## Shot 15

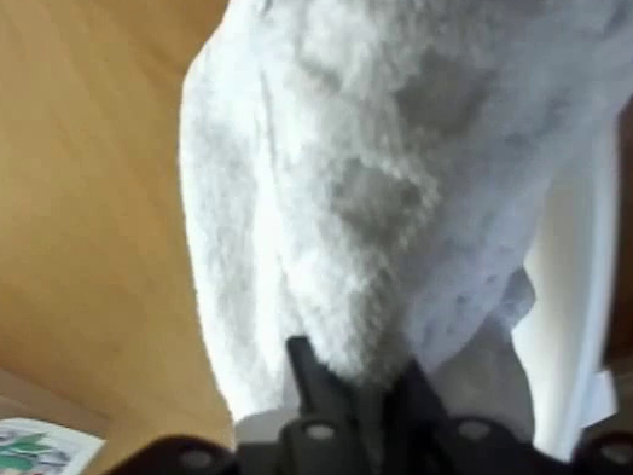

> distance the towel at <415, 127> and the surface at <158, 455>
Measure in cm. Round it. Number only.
6
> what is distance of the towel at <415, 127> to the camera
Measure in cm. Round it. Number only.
14
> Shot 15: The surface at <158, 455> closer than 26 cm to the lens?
Yes.
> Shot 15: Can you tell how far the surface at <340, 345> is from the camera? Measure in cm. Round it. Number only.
15
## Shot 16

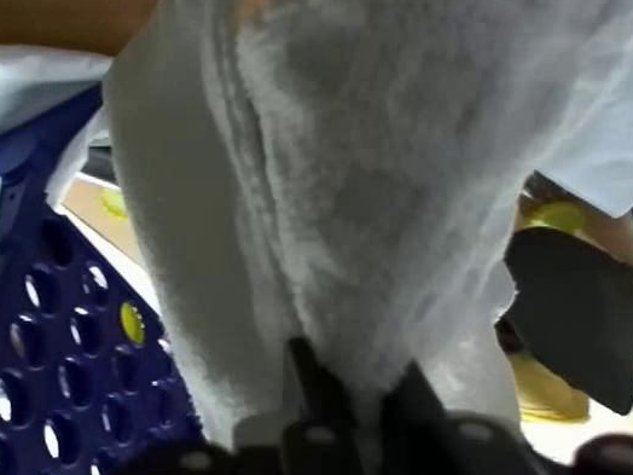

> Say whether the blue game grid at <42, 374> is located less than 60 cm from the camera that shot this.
Yes.
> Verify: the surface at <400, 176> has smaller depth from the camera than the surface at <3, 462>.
Yes.
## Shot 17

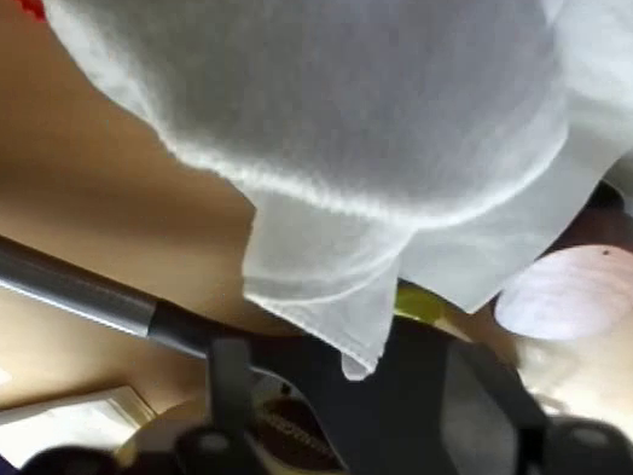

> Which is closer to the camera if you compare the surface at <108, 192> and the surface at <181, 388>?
surface at <108, 192>
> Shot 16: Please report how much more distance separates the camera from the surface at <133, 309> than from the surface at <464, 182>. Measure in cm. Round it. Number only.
34
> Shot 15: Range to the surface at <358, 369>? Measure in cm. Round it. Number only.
15
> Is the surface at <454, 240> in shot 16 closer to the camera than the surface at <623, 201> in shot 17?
Yes.
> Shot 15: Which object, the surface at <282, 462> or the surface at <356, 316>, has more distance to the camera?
surface at <356, 316>
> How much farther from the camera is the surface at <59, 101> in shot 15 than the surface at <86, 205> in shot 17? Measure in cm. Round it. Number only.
9
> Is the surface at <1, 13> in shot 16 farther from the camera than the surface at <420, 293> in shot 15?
Yes.
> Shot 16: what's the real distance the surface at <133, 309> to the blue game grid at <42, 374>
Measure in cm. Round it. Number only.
10
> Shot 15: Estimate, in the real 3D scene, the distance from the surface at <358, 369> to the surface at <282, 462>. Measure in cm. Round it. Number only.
3
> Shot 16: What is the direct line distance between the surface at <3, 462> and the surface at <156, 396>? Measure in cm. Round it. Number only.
13
